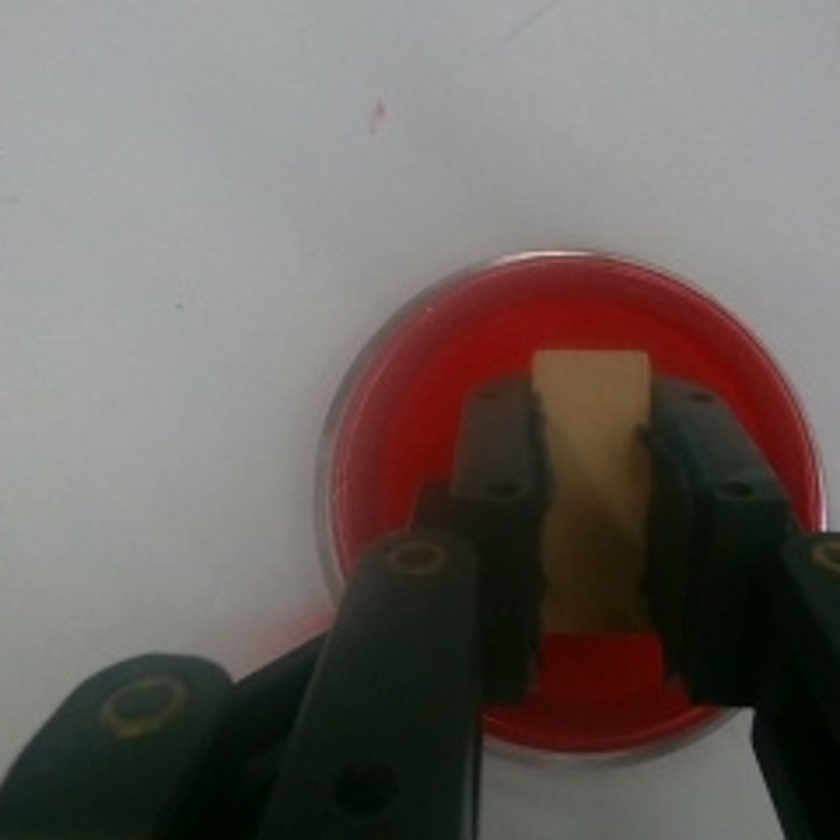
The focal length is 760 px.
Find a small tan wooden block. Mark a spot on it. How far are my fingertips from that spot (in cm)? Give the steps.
Where the fingertips would meet: at (583, 464), depth ≈ 11.2 cm
Small tan wooden block: at (589, 383), depth ≈ 9.5 cm
Forward = object depth - fingertip depth = 9.5 - 11.2 = -1.7 cm
Right of the fingertips ≈ -0.1 cm
Down from the fingertips ≈ -1.1 cm
Total distance = √(forward² + right² + down²) = √((-1.7)² + (-0.1)² + (-1.1)²) = 2.0 cm
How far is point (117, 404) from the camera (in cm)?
12.3
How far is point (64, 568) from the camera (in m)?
0.117
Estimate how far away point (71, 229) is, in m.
0.128
